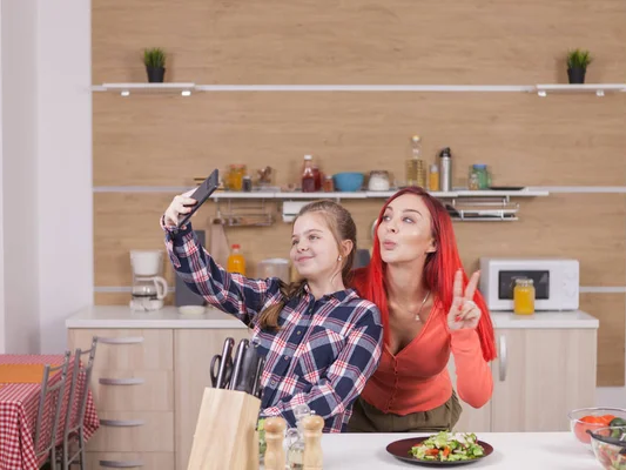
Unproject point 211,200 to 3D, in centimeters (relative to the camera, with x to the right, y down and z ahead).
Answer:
(-50, -17, 483)

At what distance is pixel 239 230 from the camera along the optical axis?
4.84 metres

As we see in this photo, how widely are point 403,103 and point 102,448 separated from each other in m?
2.16

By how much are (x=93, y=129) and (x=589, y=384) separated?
2648 millimetres

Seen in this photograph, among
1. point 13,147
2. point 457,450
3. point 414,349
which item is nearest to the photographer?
point 457,450

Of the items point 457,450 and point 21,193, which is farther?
point 21,193

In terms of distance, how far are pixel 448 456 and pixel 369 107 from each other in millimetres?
2865

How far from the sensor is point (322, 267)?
263 cm

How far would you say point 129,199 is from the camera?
191 inches

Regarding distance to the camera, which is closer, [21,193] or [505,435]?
[505,435]

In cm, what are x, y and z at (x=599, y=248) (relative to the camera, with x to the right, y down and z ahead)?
(142, 7, 485)

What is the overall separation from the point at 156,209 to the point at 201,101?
1.90 ft

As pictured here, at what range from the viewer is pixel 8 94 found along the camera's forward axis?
4.44m

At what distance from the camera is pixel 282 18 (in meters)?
4.78

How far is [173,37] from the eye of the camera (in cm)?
479

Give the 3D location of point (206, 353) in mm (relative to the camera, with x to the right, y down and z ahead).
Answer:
(-480, 530, 4389)

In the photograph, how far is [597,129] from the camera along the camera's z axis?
4.82 metres

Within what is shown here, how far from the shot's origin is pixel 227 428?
186cm

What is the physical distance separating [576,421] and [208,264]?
107cm

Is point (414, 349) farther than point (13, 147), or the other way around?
point (13, 147)

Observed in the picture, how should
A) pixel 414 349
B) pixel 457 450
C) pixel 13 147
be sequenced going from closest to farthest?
pixel 457 450 → pixel 414 349 → pixel 13 147

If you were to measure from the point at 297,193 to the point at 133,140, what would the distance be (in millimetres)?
873

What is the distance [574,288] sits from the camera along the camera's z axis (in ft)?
14.9
